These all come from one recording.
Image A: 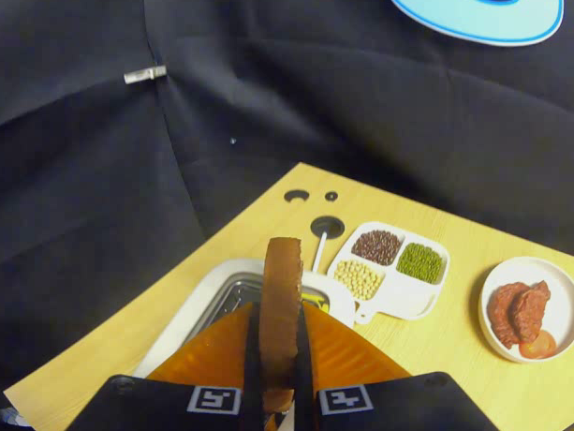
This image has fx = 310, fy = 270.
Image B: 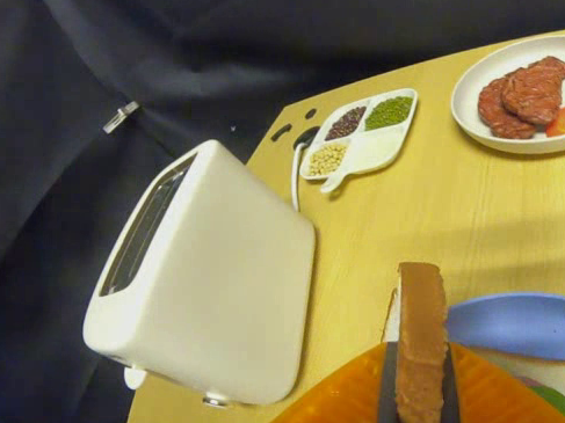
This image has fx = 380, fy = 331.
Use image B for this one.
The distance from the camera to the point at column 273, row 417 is 30.1 centimetres.
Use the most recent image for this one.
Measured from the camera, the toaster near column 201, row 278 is 27.0 centimetres away.
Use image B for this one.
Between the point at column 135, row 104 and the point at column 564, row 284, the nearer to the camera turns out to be the point at column 564, row 284.
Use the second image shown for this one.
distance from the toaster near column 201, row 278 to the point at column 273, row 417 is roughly 16.3 centimetres
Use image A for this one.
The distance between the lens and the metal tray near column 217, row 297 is 22.2 centimetres.
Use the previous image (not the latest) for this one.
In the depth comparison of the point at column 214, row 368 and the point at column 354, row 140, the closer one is the point at column 214, row 368.
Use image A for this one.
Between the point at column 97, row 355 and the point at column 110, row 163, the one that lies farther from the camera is the point at column 110, row 163.
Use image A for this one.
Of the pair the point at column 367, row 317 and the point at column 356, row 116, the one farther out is the point at column 356, row 116.
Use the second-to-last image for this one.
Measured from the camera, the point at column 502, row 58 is 31.5 centimetres away.
